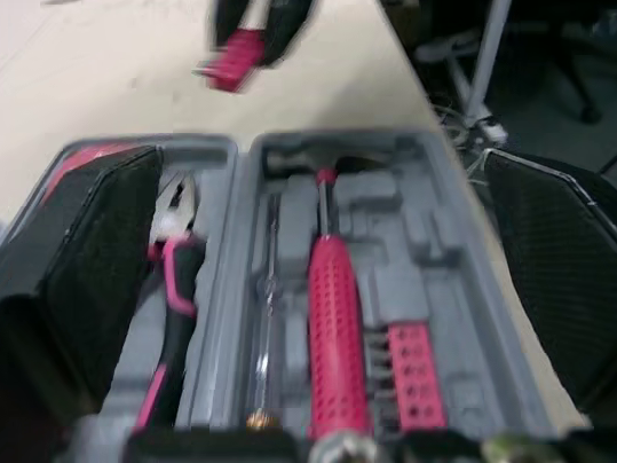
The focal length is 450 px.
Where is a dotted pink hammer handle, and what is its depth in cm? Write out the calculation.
Pixel: (335, 324)
Opposite edges: (310, 338), (361, 333)
Span in pixels = sqrt((361 - 310)**2 + (338 - 333)**2) = 51 px
True span ~ 2.1 cm
Depth = focal length * true span / span in pixels = 450 * 2.1 / 51 = 18.5 cm
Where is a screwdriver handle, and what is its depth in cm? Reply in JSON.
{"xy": [182, 253], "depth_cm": 21.9}
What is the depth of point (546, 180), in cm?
7.7
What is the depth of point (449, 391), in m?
0.18
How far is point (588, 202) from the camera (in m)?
0.07
